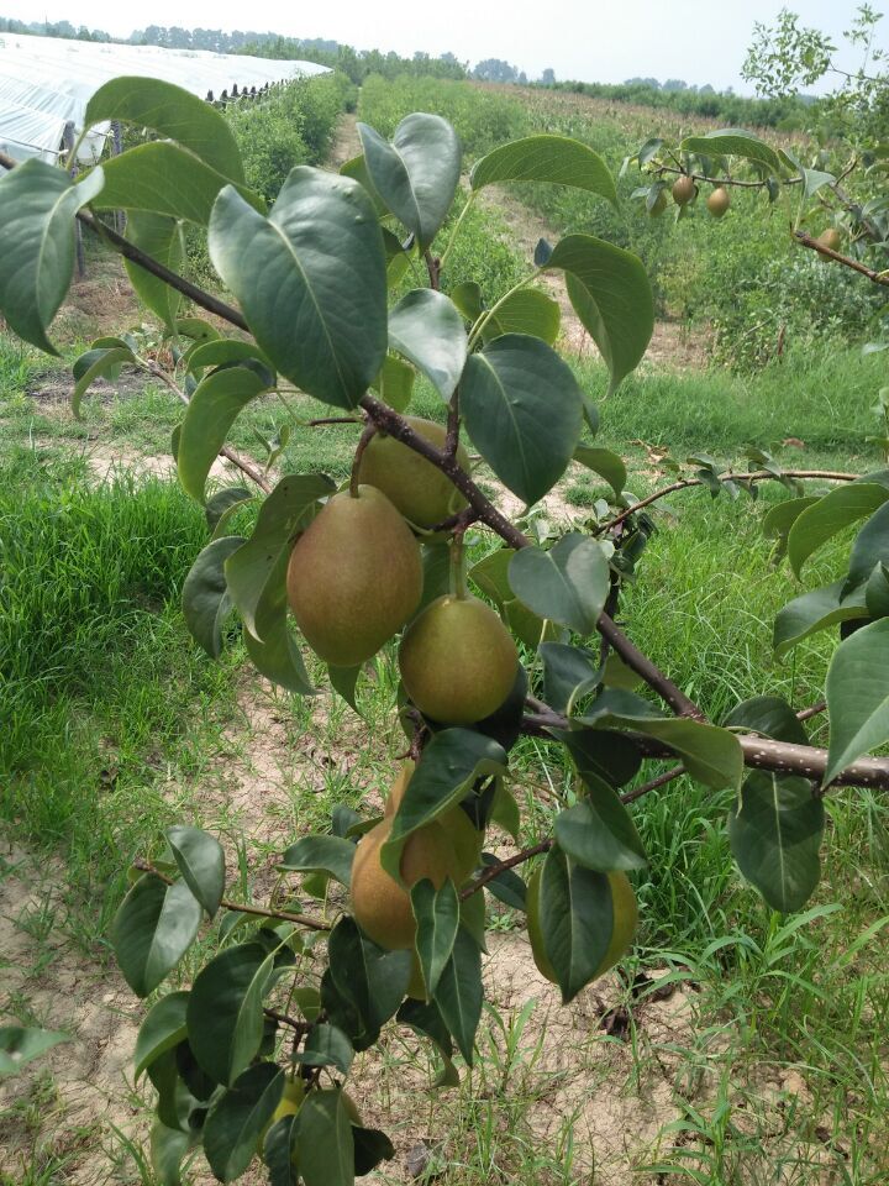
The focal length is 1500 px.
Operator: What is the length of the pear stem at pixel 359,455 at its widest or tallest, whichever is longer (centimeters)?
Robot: 3.5 cm
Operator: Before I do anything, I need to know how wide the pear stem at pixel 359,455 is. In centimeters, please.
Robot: 0.3 cm
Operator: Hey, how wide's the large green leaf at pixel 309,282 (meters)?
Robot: 0.057 m
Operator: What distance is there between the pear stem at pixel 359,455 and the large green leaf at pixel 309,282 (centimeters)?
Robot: 11.9 cm
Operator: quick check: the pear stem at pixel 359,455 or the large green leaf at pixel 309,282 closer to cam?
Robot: the large green leaf
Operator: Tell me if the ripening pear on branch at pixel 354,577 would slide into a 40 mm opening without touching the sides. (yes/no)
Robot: no
